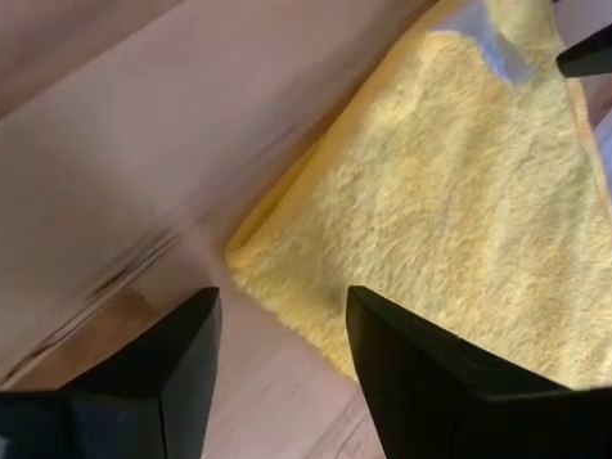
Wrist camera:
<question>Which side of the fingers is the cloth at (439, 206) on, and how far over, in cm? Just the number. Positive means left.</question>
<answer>-5.2</answer>
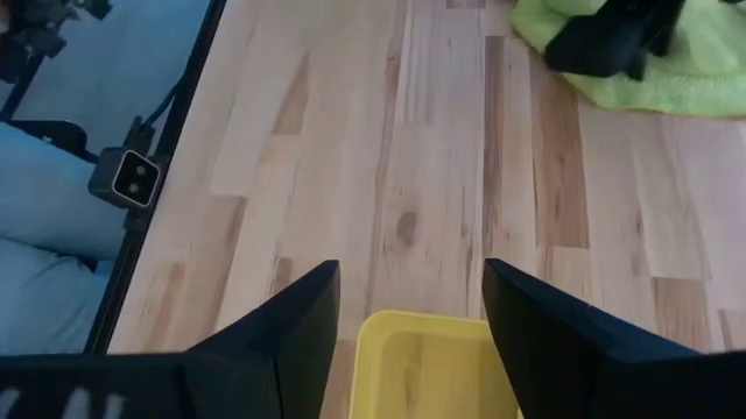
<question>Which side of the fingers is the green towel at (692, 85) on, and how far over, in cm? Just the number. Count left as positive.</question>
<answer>-28.8</answer>
